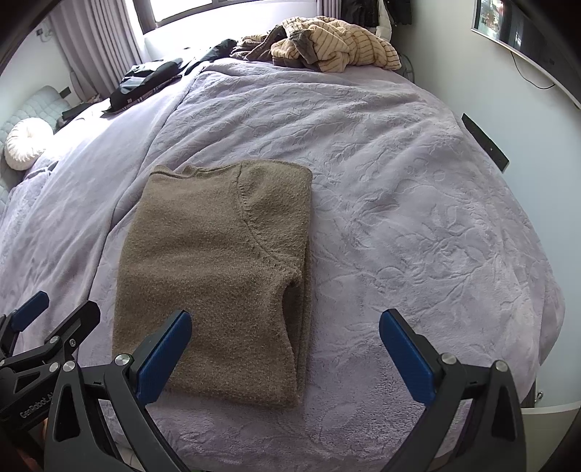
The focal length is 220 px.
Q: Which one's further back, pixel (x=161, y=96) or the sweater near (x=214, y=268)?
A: Pixel (x=161, y=96).
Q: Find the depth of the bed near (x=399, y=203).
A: About 25.7 centimetres.
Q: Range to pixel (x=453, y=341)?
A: About 15.1 centimetres.
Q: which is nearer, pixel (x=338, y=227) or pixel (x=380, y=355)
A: Pixel (x=380, y=355).
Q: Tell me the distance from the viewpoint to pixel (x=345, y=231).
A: About 24.8 centimetres.
